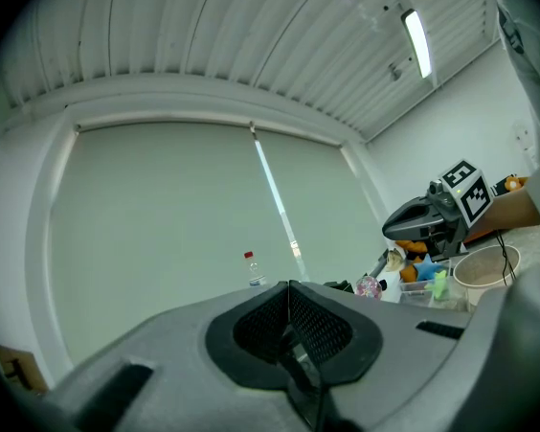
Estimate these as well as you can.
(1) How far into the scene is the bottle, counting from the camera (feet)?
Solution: Roughly 1.7 feet.
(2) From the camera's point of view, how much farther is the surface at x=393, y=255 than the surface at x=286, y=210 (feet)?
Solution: I'd say 1.0 feet.
